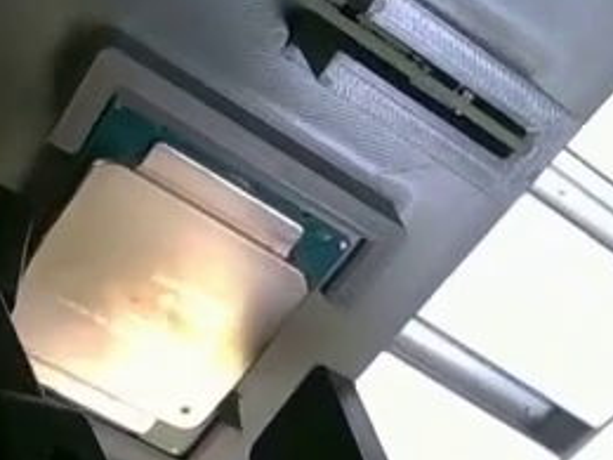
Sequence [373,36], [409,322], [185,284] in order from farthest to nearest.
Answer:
[409,322]
[185,284]
[373,36]

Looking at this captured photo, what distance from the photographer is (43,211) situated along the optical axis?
154mm

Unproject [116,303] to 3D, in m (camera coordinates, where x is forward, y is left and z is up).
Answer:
(0.151, 0.031, -0.012)

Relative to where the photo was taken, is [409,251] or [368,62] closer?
[368,62]

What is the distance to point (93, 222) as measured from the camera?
14.5 centimetres

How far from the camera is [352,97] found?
0.133 m

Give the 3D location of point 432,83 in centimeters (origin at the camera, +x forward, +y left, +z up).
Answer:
(13.1, -1.6, 1.9)

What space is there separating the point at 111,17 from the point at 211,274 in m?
0.043

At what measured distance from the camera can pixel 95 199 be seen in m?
0.143

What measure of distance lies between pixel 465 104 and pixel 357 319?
0.055m

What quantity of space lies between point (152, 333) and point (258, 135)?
0.037 m

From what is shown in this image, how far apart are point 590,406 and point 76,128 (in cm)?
12.3

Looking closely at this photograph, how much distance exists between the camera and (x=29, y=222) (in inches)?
5.30

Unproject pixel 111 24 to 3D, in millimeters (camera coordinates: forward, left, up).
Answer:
(147, 30, 32)

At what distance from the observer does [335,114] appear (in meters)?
0.158

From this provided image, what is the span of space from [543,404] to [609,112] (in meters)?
0.063

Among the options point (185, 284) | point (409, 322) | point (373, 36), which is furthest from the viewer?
point (409, 322)

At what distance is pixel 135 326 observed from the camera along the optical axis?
0.503 ft

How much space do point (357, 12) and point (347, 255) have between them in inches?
1.72

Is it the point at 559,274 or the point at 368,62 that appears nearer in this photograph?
the point at 368,62

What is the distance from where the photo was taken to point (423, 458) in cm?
20.3

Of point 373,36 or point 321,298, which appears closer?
point 373,36

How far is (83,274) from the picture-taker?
0.148m
